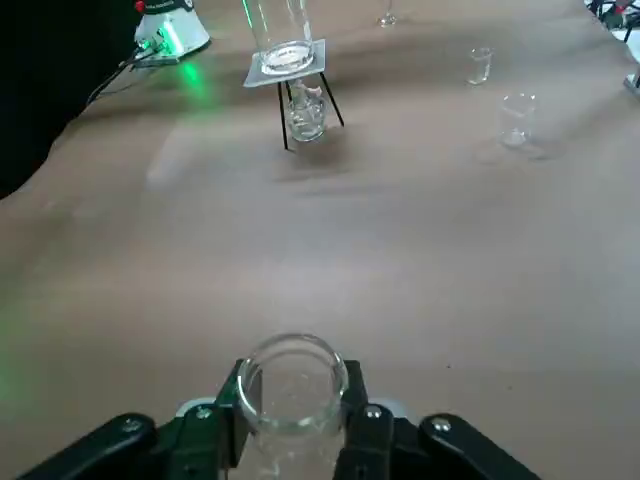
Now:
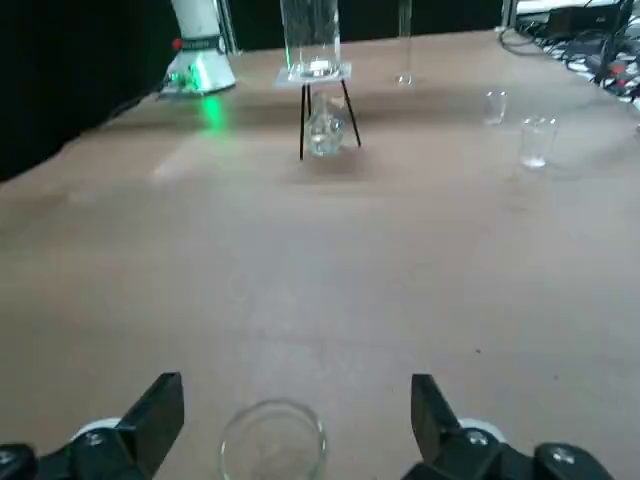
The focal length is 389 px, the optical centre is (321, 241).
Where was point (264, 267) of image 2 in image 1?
[264, 286]
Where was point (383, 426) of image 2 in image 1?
hidden
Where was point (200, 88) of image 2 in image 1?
[174, 53]
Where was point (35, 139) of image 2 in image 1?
[24, 145]
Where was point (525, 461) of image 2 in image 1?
on the gripper
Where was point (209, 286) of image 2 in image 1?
[218, 310]
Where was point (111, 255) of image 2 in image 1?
[126, 280]
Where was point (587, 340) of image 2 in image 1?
[543, 348]
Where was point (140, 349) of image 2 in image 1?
[170, 379]
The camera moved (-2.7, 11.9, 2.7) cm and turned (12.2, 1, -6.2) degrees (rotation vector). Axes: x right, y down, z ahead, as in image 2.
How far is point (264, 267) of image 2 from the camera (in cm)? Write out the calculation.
Match in image 1: (264, 286)
Lens distortion: small
With the camera's turn undone = (264, 286) rotated by (-12.2, -1, 6.2) degrees = (245, 366)
Parallax in y = 366 − 267 = 99 px
Pixels from centre = 366 − 241 = 125 px
Depth = (focal length × move down − pixels from centre × move ahead) ÷ parallax = (389 × 11.9 − 125 × 2.7) ÷ 99 = (4629.1 − 337.5) ÷ 99 = 4291.6 ÷ 99 = 43.3 cm
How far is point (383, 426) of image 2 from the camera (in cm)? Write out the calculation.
Match in image 1: hidden, so can't triangulate
Depth by eye ≈ 27.3 cm
